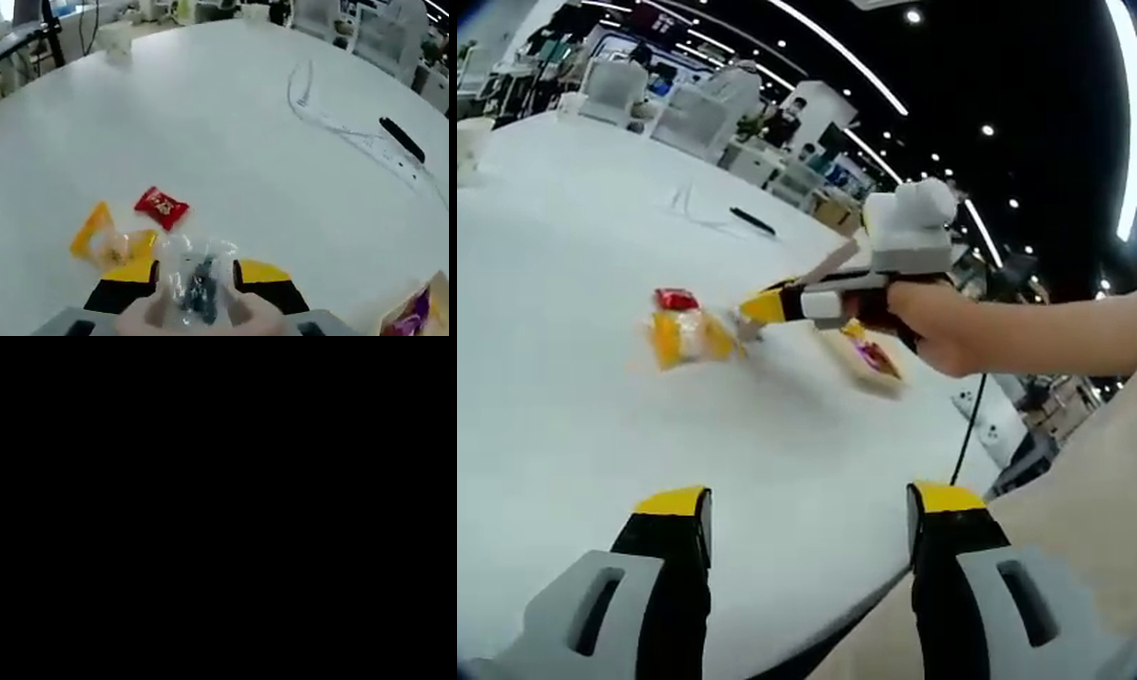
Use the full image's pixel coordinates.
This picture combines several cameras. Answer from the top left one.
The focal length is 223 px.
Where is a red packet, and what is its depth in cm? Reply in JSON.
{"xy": [162, 204], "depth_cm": 18.3}
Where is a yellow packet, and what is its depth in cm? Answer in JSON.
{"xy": [109, 244], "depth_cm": 14.6}
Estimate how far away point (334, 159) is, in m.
0.241
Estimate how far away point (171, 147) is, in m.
0.250
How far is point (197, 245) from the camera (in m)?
0.167
